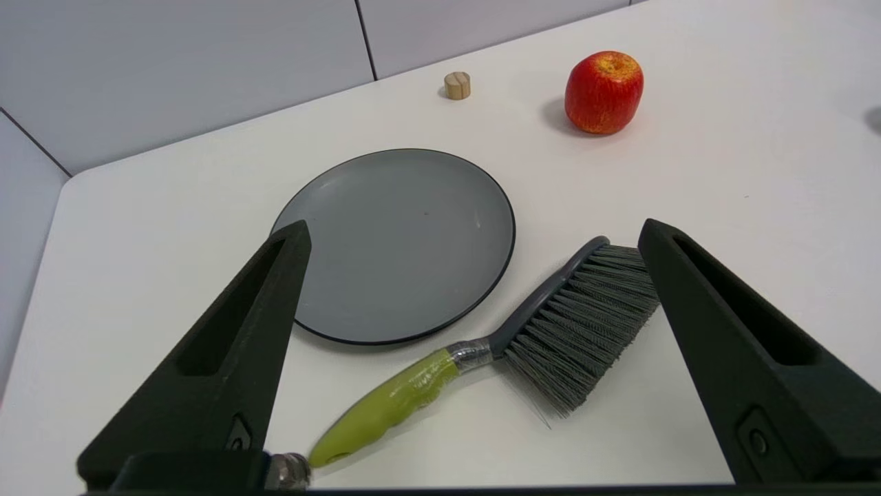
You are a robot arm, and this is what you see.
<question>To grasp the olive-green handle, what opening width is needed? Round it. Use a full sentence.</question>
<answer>The physical width of the olive-green handle comes out to 3cm.</answer>
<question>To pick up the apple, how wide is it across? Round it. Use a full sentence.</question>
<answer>Measured across, the apple comes to 7cm.</answer>
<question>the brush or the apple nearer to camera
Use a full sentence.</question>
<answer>In the comparison between the brush and the apple, the closer to the camera is the brush.</answer>
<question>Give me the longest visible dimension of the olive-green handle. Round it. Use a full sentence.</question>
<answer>The longest side of the olive-green handle is approximately 11cm.</answer>
